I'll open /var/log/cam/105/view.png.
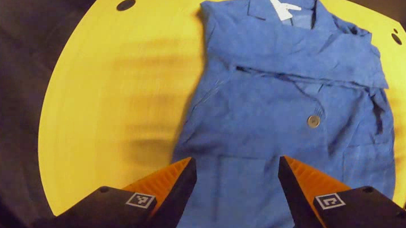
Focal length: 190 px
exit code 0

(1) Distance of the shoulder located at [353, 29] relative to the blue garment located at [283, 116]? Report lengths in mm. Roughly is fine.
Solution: 315 millimeters
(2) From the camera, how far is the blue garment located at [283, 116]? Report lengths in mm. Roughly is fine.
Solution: 270 millimeters
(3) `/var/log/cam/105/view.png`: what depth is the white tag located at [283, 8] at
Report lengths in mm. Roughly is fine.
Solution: 308 millimeters
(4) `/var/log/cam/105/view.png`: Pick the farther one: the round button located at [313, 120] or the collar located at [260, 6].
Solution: The collar
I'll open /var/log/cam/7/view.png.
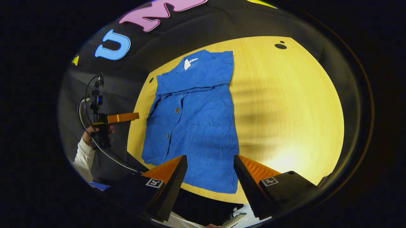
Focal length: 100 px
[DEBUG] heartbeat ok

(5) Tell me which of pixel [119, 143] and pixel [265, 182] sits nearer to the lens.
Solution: Pixel [265, 182]
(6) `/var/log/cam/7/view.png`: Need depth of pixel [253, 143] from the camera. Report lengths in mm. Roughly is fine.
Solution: 215 millimeters
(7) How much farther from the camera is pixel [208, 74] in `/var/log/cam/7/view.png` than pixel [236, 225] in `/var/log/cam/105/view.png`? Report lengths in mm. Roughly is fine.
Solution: 106 millimeters
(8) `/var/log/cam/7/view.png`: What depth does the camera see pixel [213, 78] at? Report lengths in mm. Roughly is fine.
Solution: 323 millimeters
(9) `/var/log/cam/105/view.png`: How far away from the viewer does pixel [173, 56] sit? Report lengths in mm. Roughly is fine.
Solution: 322 millimeters
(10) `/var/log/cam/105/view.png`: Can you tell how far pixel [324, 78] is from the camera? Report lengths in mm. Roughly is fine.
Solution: 268 millimeters
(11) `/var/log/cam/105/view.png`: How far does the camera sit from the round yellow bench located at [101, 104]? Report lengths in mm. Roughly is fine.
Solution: 316 millimeters
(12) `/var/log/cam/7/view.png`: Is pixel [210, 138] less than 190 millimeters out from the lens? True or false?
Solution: False
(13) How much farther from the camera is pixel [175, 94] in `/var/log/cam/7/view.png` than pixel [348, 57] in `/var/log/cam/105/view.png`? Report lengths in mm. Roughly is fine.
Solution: 145 millimeters
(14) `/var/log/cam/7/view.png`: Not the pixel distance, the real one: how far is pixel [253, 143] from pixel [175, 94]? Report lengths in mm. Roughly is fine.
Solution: 353 millimeters
